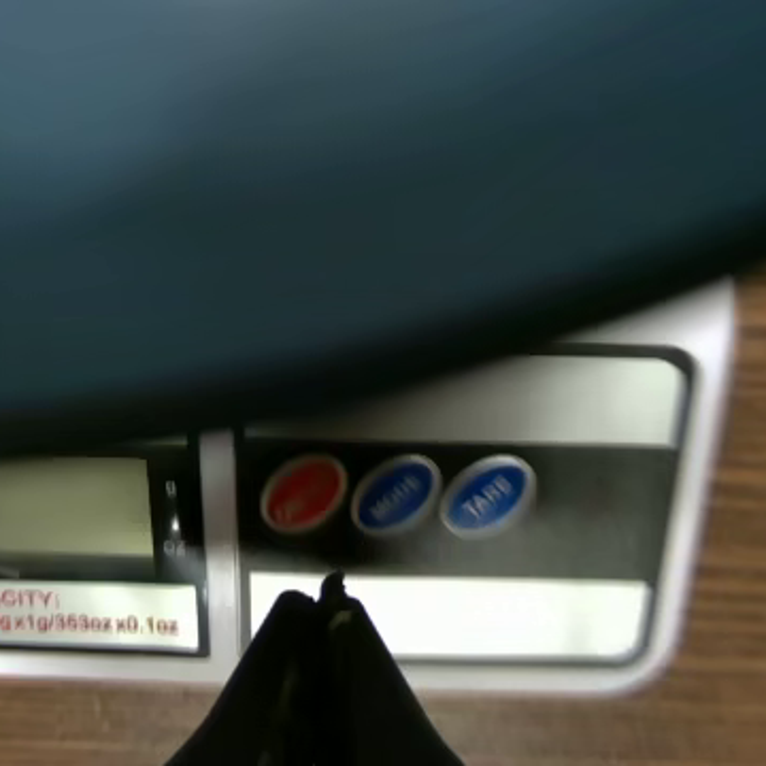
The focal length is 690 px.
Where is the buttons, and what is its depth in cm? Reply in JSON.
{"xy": [394, 494], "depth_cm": 10.7}
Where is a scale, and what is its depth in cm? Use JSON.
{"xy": [579, 394], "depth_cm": 10.2}
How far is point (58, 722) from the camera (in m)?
0.14
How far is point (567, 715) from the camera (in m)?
0.13
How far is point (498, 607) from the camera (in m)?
0.11
